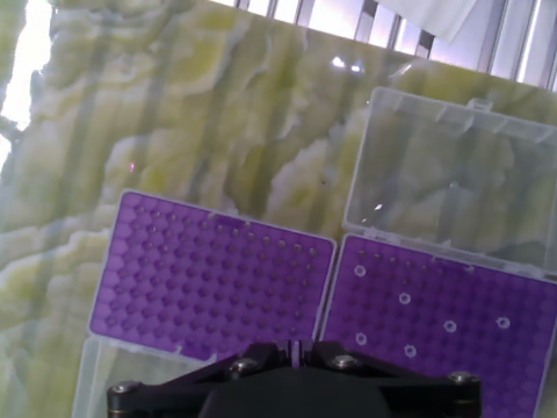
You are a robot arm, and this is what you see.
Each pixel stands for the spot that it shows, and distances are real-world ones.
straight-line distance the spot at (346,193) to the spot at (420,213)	4.8 centimetres
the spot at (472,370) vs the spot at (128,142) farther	the spot at (128,142)
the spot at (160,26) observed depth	33.6 centimetres
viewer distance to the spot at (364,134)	32.8 centimetres
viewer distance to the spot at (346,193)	33.0 centimetres
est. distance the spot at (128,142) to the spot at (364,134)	15.0 centimetres
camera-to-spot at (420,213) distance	32.6 centimetres
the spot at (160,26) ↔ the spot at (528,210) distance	25.9 centimetres
